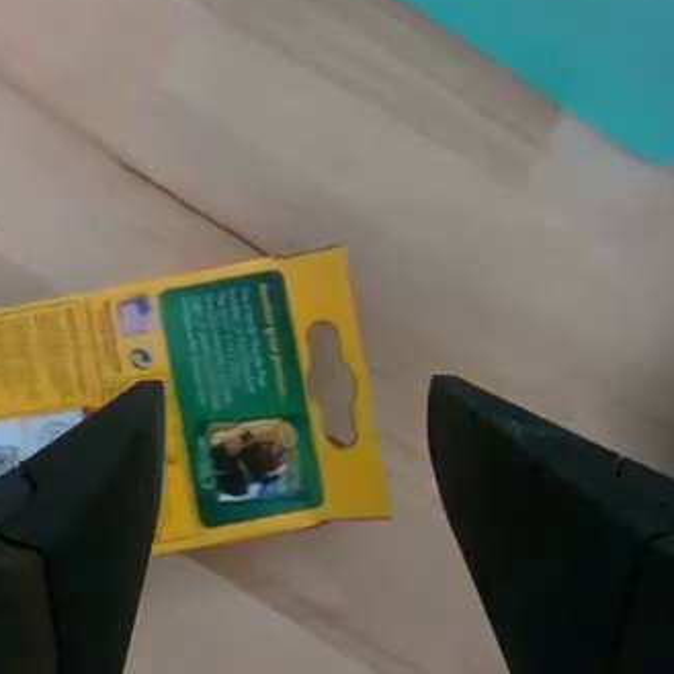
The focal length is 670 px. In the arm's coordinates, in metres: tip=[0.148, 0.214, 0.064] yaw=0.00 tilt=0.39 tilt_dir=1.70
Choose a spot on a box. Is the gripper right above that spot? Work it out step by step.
Box: at (234, 332)
Spot straight below the gripper: (301, 380)
Error right in the picture ~ -0.017 m
Error up in the picture ~ 0.012 m
Picture right, in the arm's axes = (cos(yaw), sin(yaw)) = (cos(0.00), sin(0.00)) = (1.000, 0.000)
Picture up, in the arm's axes = (-sin(yaw), cos(yaw)) = (0.000, 1.000)
Move = error right * picture right + error up * picture up = -0.017 * (1.000, 0.000) + 0.012 * (0.000, 1.000) = (-0.017, 0.012) m
New position = tip + move = (0.148, 0.214) + (-0.017, 0.012) = (0.131, 0.226) m
Distance to move = sqrt((-0.017)**2 + 0.012**2) = 0.021 m
Lined up (within 0.02 m)? 0.021 >= 0.02, so no
